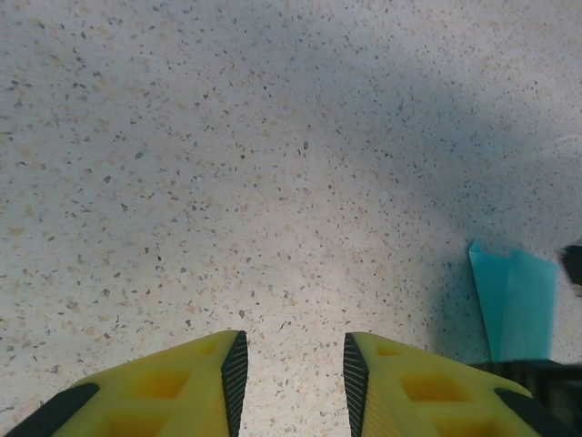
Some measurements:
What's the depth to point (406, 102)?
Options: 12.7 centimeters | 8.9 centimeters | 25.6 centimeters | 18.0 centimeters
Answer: 25.6 centimeters
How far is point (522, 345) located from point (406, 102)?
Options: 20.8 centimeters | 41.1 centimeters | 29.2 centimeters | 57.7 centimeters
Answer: 20.8 centimeters
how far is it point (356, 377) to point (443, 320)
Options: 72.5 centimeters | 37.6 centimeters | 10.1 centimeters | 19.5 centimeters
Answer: 19.5 centimeters
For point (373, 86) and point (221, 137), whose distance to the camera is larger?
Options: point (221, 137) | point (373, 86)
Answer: point (373, 86)
